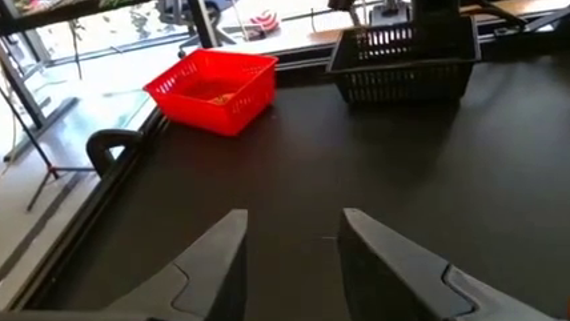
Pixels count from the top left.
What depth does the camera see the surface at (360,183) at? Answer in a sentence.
It's about 411 mm away.
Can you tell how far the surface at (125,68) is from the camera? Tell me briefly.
3292 mm, roughly.
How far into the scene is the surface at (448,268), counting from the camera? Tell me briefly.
Maybe 74 mm.
